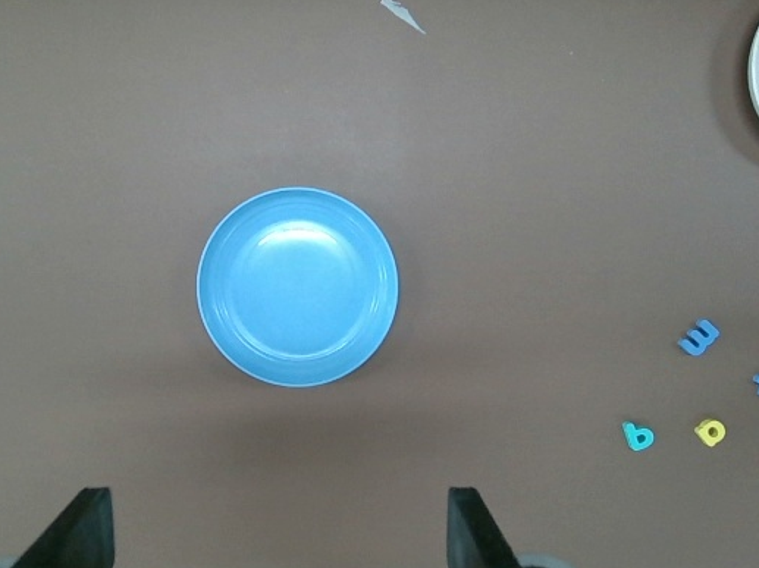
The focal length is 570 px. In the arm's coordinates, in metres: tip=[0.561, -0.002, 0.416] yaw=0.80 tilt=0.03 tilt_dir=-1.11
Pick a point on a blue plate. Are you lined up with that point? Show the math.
Blue plate: at (298, 272)
Where the gripper would land: (312, 298)
Offset right in the image ≈ -0.013 m
Offset up in the image ≈ 0.026 m
Image right, in the arm's axes = (cos(yaw), sin(yaw)) = (cos(0.80), sin(0.80)) = (0.697, 0.717)
Image up, in the arm's axes = (-sin(yaw), cos(yaw)) = (-0.717, 0.697)
Move = offset right · image right + offset up · image up = -0.013 · (0.697, 0.717) + 0.026 · (-0.717, 0.697) = (-0.028, 0.009) m
Target = tip + move = (0.561, -0.002) + (-0.028, 0.009) = (0.533, 0.007) m
Length of the move = √((-0.028)² + 0.009²) = 0.029 m
Lined up (within 0.02 m)? 0.029 ≥ 0.02, so no
